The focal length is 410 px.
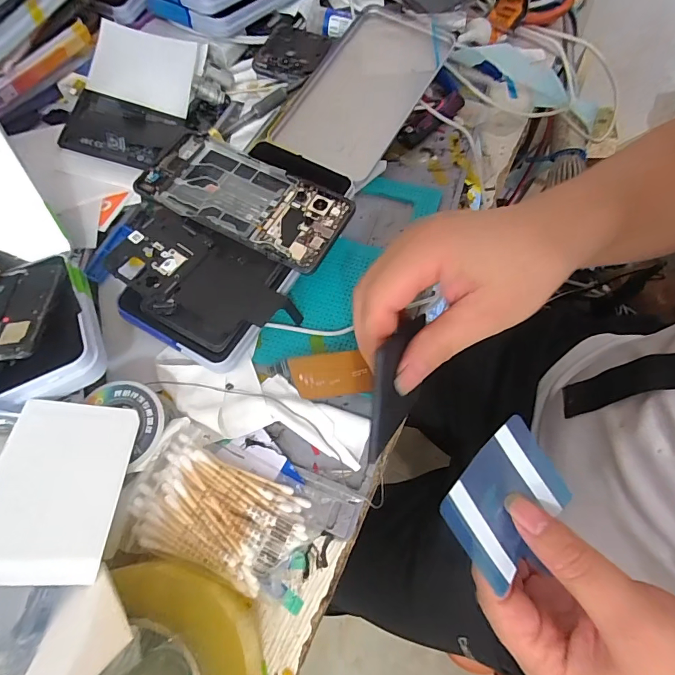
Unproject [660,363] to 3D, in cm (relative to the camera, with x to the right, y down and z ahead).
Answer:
(24.9, 2.0, 31.4)

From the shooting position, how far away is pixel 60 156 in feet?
1.07

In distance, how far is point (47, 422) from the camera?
218 millimetres

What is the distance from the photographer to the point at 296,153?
1.126 feet

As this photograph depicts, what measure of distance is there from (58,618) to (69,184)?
0.29m

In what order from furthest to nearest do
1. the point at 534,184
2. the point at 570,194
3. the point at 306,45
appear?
the point at 534,184, the point at 306,45, the point at 570,194

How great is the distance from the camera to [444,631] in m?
0.43

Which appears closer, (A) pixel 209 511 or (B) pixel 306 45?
(A) pixel 209 511

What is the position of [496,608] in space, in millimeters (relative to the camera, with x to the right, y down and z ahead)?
(77, 131, 196)

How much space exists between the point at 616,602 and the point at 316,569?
152 millimetres

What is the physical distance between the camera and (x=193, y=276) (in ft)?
0.96

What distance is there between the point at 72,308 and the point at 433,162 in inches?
12.58

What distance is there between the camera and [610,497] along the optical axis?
32.0 cm

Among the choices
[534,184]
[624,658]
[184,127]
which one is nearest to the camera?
[624,658]

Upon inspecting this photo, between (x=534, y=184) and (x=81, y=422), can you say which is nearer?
(x=81, y=422)

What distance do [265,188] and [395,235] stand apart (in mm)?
113

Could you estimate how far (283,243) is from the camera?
29.8 centimetres

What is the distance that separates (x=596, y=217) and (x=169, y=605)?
298 mm

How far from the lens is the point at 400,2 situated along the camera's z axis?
0.45m

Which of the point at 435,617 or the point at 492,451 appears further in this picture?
the point at 435,617

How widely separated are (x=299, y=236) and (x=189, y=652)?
25.0cm

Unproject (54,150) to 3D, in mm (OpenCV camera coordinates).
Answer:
(-227, -151, 327)

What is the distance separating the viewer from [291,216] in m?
0.31
